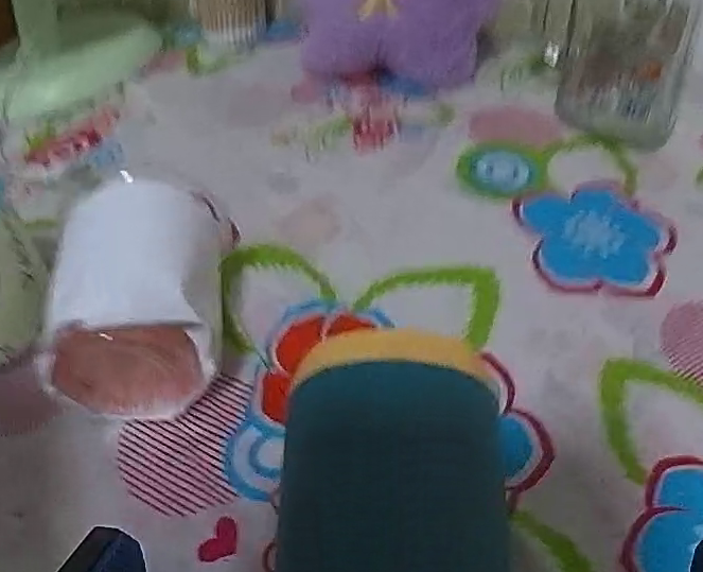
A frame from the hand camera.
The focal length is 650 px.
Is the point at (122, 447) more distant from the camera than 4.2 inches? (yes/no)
Yes.
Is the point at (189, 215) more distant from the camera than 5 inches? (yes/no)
Yes.
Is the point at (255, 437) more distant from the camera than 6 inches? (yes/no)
Yes.
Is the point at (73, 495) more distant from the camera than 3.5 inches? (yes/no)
Yes.
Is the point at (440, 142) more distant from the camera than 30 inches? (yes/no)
No.
